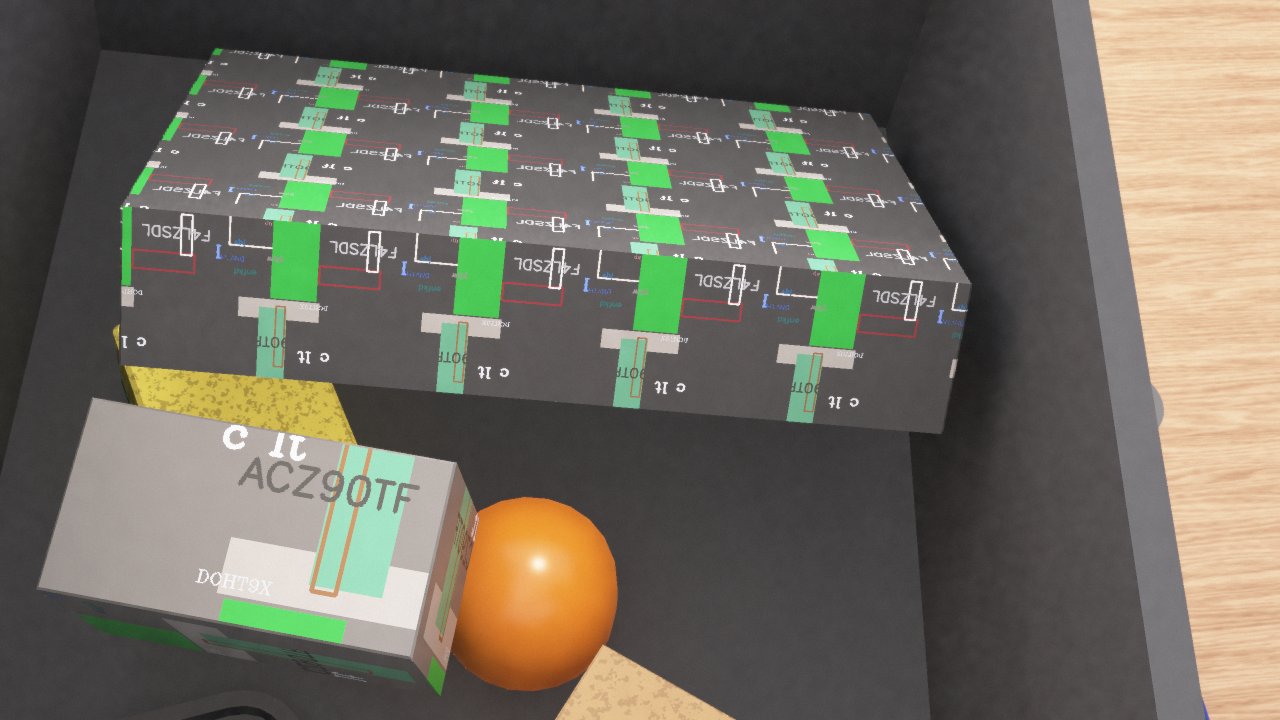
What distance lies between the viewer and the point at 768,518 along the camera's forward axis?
791mm

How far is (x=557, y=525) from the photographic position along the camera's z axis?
0.697 m

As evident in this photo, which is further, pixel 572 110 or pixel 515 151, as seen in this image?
pixel 572 110

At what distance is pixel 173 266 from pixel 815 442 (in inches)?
11.65

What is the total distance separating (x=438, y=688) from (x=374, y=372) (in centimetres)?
11.3

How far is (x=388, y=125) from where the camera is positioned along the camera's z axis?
2.478 ft

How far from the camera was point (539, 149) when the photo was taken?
0.750 metres

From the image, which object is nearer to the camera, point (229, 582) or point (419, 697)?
point (229, 582)

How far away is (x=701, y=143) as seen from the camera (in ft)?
2.572

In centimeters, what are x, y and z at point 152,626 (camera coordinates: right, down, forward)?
(-16.5, 9.0, 64.5)

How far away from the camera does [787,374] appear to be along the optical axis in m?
0.674

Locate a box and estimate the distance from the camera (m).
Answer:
[538,246], 0.650 m

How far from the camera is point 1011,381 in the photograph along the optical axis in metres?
0.680

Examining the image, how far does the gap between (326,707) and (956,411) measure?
0.883 ft

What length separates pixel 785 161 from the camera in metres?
0.774

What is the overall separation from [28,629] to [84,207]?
8.00 inches

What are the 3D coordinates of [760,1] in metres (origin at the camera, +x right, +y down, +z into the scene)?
(0.054, -0.161, 0.852)

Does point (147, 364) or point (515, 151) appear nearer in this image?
point (147, 364)
